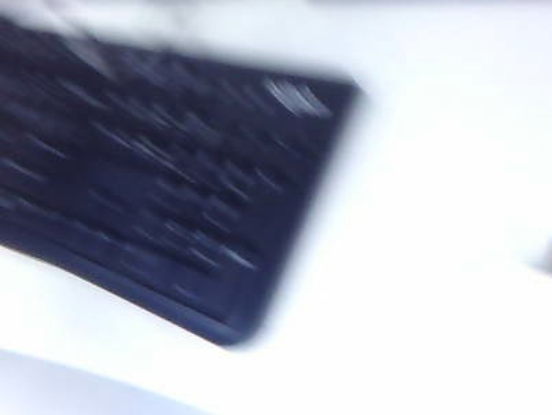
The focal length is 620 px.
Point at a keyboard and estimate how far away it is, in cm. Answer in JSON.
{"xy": [153, 172], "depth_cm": 33.8}
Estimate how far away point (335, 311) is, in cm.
28.7
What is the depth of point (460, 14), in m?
0.301
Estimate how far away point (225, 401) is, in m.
0.300
